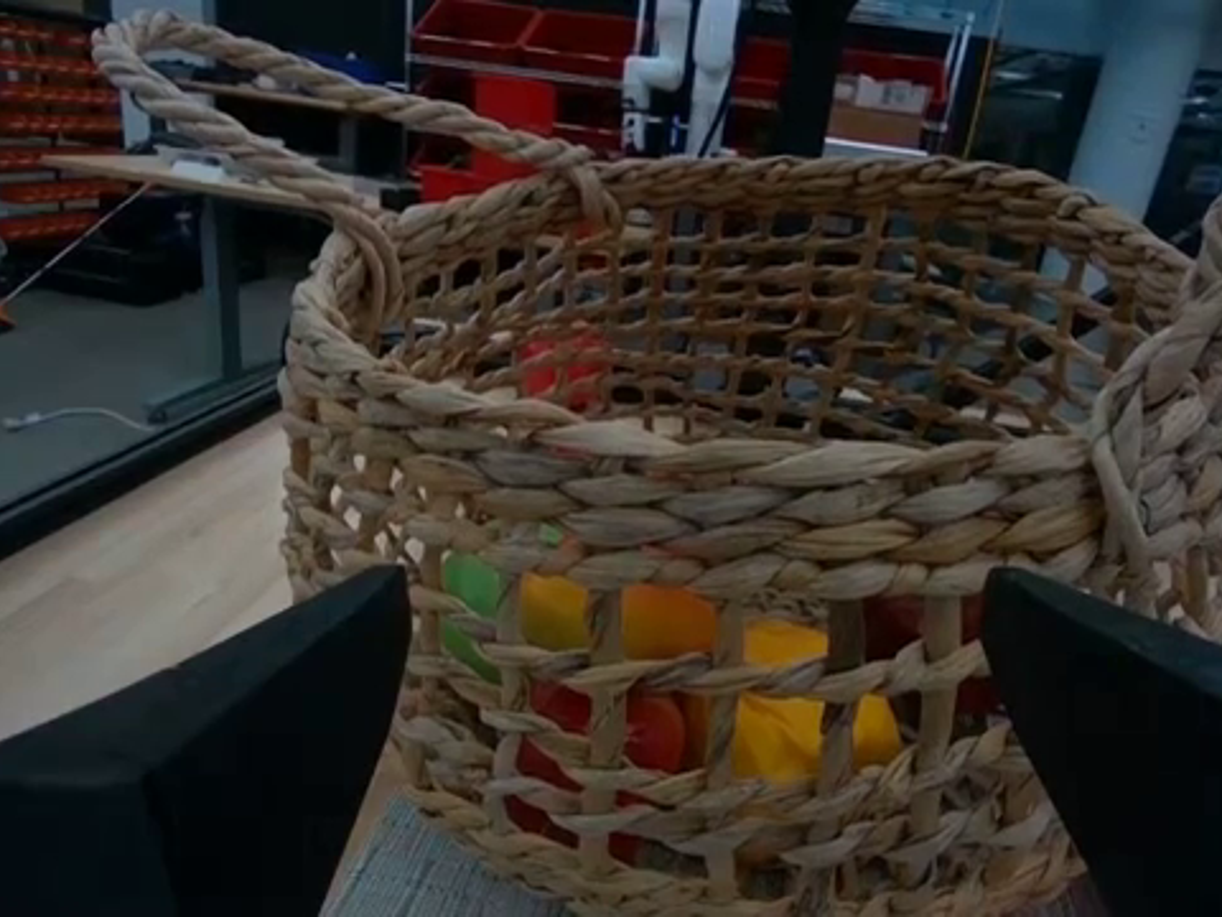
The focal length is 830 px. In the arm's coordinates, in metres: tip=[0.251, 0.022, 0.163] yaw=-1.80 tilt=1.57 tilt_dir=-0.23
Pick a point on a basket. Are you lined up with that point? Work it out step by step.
Basket: pixel (782, 510)
Going straight down, the gripper lands: below the picture
Gap right in the picture ~ 0.015 m
Gap up in the picture ~ 0.035 m
Picture right, in the arm's axes = (cos(yaw), sin(yaw)) = (cos(-1.80), sin(-1.80)) = (-0.227, -0.974)
Picture up, in the arm's axes = (-sin(yaw), cos(yaw)) = (0.974, -0.227)
Move = gap right * picture right + gap up * picture up = 0.015 * (-0.227, -0.974) + 0.035 * (0.974, -0.227) = (0.031, -0.023) m
Target = tip + move = (0.251, 0.022) + (0.031, -0.023) = (0.282, -0.001) m
Distance to move = sqrt(0.031**2 + (-0.023)**2) = 0.039 m
Lined up (within 0.02 m)? 0.039 >= 0.02, so no
